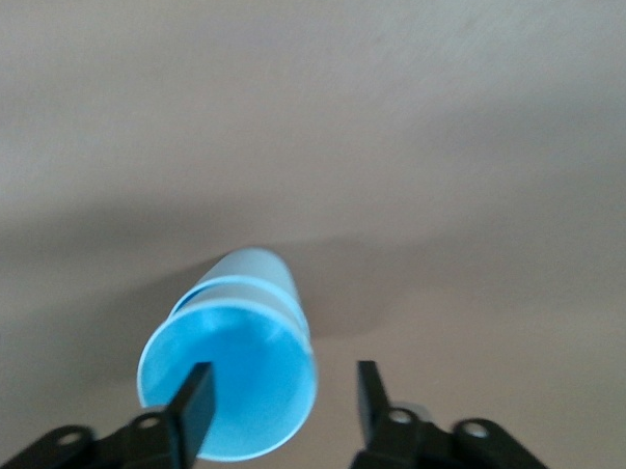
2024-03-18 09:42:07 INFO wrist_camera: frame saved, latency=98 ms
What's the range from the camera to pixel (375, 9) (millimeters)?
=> 246 mm.
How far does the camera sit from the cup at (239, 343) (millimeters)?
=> 235 mm.
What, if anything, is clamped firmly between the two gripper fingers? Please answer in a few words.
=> Nothing is clamped.
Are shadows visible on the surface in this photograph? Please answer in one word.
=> Yes
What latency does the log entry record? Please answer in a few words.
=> 98 ms
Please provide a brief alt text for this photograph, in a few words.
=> Light blue cups near black gripper fingers
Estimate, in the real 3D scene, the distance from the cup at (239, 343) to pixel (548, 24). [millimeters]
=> 275 mm.
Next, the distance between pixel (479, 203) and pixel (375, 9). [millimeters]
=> 145 mm.
